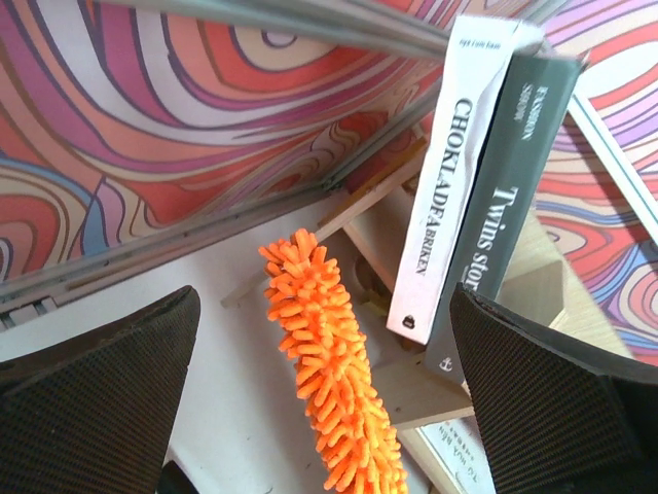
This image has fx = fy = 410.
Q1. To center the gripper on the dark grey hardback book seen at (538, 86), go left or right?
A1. Right.

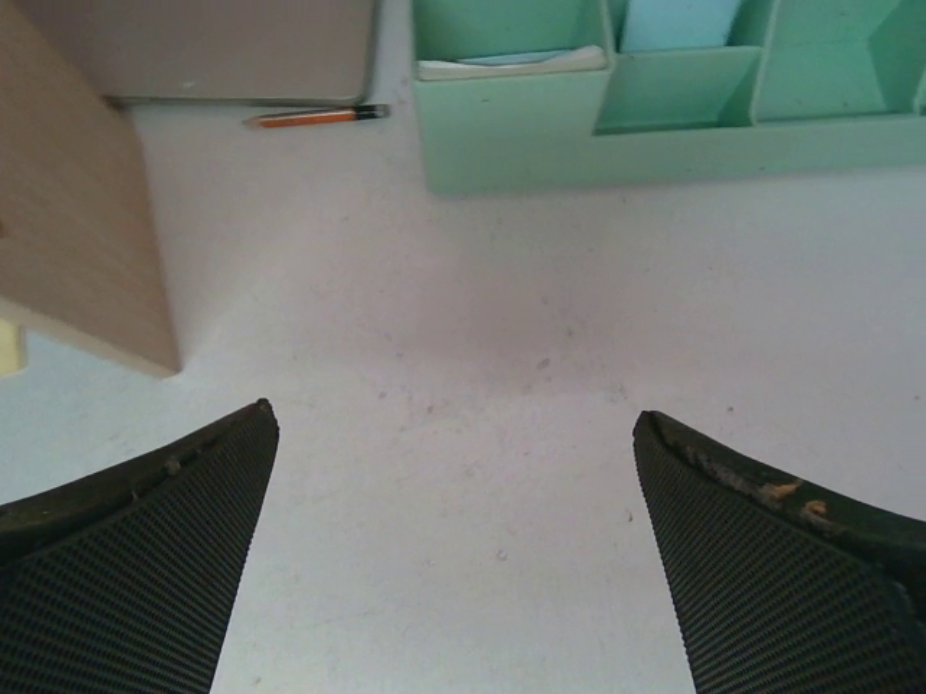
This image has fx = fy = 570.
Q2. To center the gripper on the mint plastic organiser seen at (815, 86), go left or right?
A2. Right.

